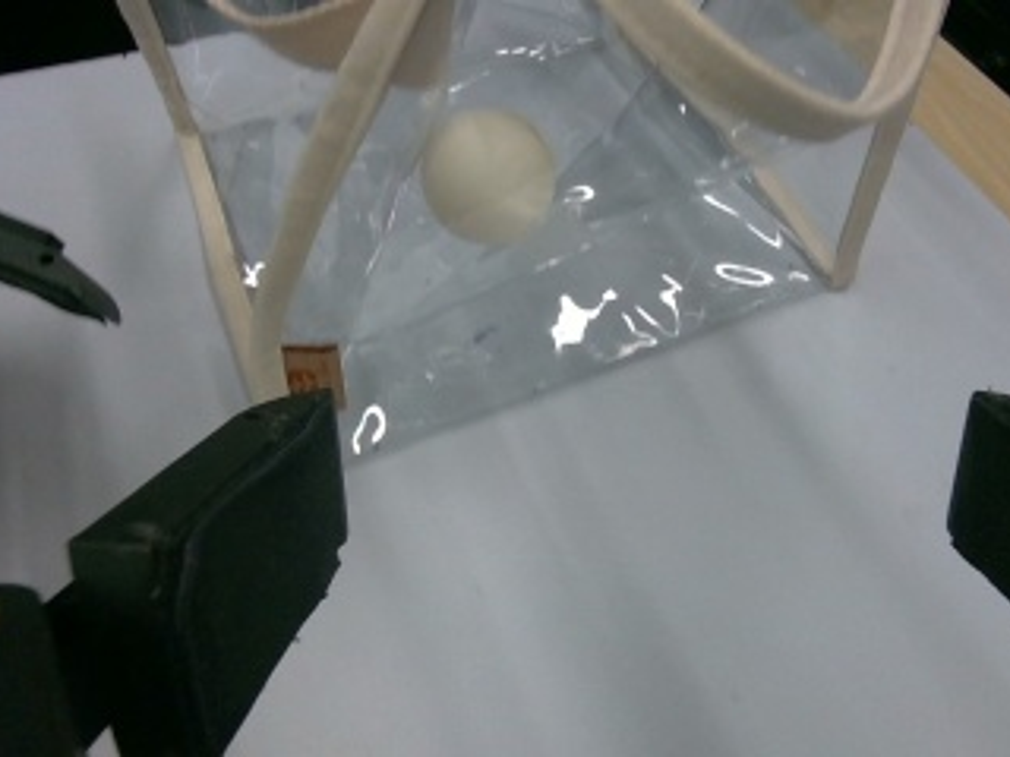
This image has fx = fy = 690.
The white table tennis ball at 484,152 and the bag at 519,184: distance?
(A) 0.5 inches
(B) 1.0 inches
A
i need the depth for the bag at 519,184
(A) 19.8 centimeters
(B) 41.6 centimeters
A
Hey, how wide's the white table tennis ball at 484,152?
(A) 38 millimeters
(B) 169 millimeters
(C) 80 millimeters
A
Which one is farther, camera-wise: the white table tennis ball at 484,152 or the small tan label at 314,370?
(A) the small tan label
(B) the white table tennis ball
A
